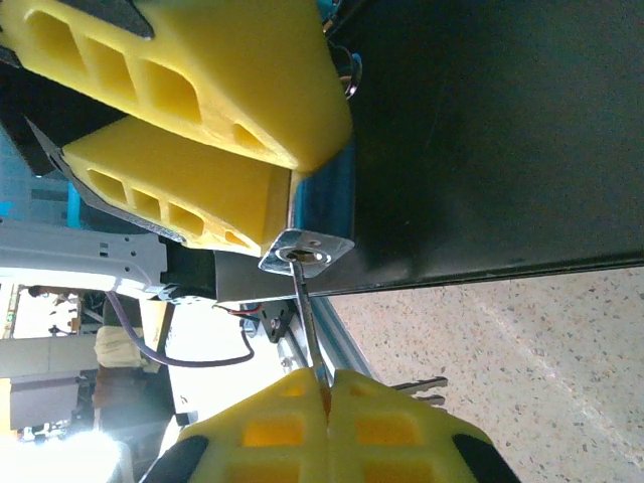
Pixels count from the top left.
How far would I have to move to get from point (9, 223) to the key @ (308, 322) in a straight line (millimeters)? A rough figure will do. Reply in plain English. About 393 mm apart.
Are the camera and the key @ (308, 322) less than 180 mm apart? Yes
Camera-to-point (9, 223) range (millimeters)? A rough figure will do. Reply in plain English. 357 mm or so.
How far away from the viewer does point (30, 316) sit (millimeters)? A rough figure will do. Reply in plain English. It's roughly 4319 mm from the lens.
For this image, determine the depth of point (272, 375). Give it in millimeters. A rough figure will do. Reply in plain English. Point (272, 375) sits about 523 mm away.
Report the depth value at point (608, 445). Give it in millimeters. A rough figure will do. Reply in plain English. The depth is 201 mm.
